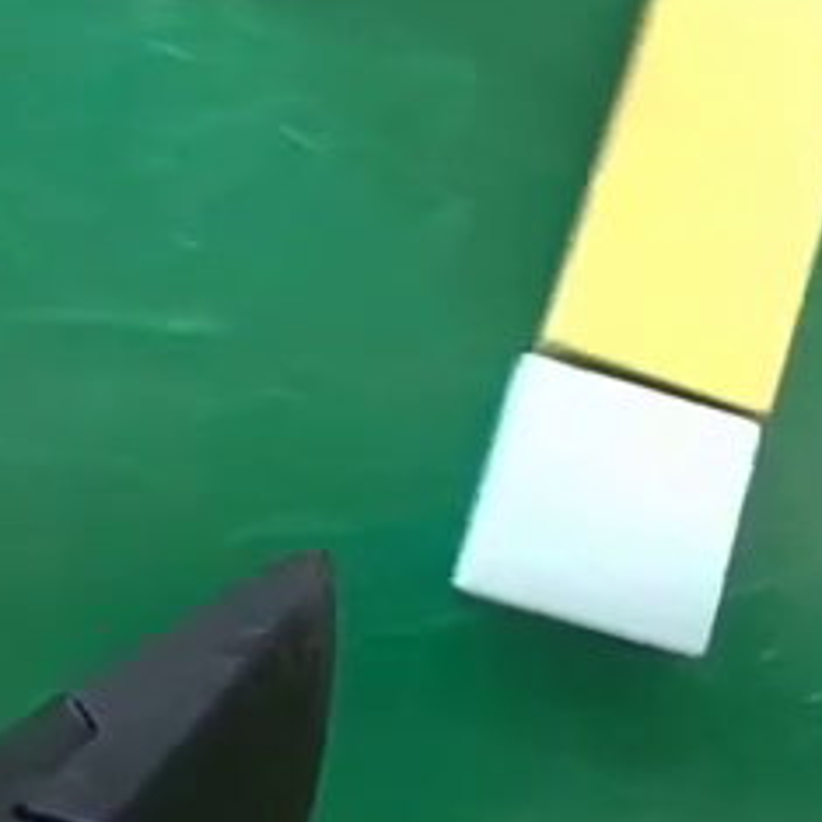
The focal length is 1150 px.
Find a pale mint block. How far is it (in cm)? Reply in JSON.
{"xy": [610, 505], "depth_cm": 14.1}
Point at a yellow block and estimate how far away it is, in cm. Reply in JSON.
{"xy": [715, 141], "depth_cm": 14.9}
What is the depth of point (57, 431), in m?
0.151
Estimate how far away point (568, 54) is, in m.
0.165
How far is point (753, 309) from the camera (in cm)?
14.8
